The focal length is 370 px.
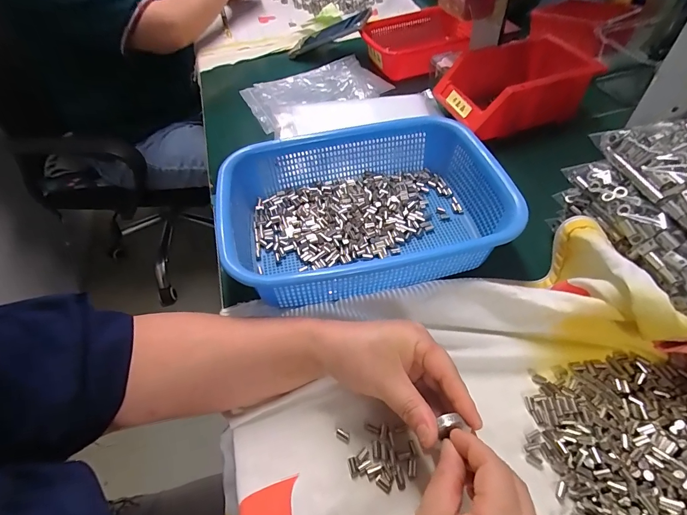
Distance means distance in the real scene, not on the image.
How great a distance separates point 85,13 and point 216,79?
0.252 meters

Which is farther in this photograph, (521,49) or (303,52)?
(303,52)

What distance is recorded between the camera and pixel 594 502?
254 mm

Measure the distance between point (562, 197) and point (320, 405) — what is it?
1.013ft

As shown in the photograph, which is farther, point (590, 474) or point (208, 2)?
point (208, 2)

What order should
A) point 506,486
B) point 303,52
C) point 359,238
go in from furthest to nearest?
point 303,52, point 359,238, point 506,486

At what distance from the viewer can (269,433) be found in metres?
0.300

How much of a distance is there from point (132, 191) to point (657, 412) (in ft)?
3.678

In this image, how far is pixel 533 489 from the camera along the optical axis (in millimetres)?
268

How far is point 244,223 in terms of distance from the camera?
1.430 feet

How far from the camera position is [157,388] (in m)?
0.285

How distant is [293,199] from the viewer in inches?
17.68

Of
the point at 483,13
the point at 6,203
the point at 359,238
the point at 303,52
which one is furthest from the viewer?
the point at 6,203

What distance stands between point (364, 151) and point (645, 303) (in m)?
0.313

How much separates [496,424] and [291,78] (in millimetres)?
631

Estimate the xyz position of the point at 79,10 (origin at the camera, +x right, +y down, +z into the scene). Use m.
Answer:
(-0.511, -0.479, 0.711)

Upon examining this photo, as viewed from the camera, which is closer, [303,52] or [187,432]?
[187,432]

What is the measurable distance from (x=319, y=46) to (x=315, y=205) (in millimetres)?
471

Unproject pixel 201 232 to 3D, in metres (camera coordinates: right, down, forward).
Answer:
(-0.543, -0.094, 1.394)

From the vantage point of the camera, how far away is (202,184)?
969 mm

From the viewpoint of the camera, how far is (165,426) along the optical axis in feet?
1.815

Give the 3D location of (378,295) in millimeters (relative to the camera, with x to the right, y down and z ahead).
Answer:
(33, 36, 351)

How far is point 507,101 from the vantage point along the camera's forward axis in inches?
18.27
